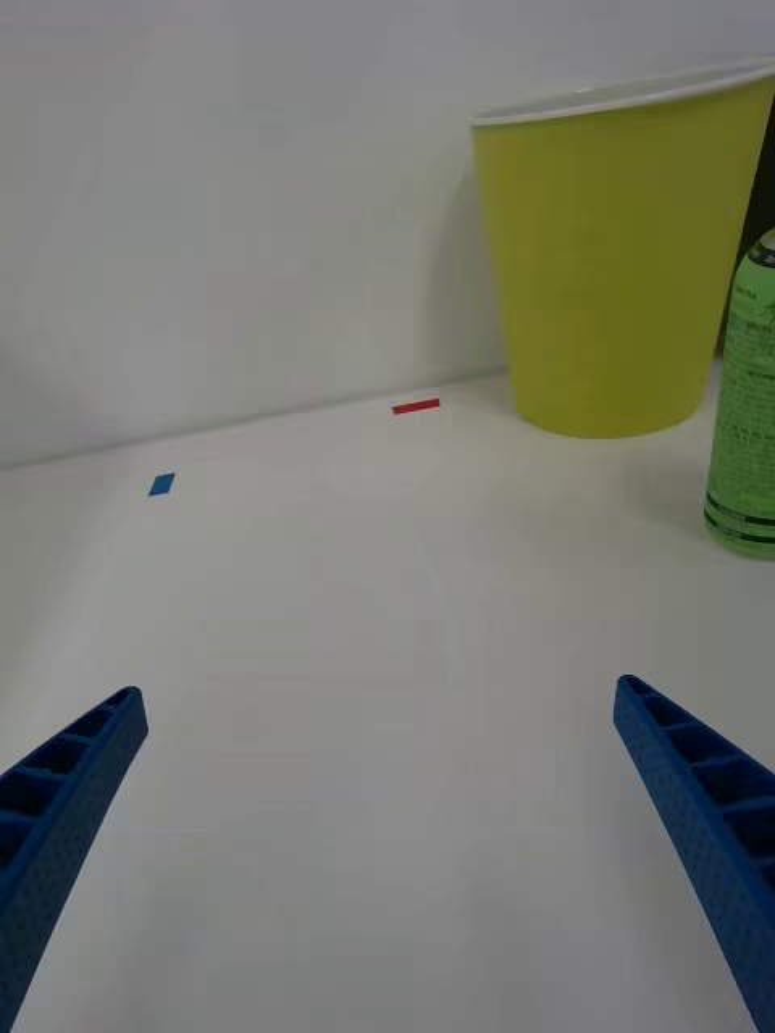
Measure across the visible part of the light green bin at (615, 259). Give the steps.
Actual size ≈ 27.3 cm
Edge pixels: (620, 90), (678, 422)
Size in the image = √((678 - 620)² + (422 - 90)²) = 337 px
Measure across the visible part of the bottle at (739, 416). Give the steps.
Actual size ≈ 15.7 cm
Edge pixels: (739, 263), (739, 552)
Size in the image = 552 - 263 = 289 px
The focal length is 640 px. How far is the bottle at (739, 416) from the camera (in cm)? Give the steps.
Distance from the camera = focal length · actual size / size in the image = 640 · 15.7 / 289 = 34.8 cm
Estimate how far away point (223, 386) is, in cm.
62.7
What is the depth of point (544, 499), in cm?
44.4
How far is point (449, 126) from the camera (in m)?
0.521
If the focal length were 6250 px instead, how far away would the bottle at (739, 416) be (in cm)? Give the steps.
Distance from the camera = focal length · actual size / size in the image = 6250 · 15.7 / 289 = 339.5 cm
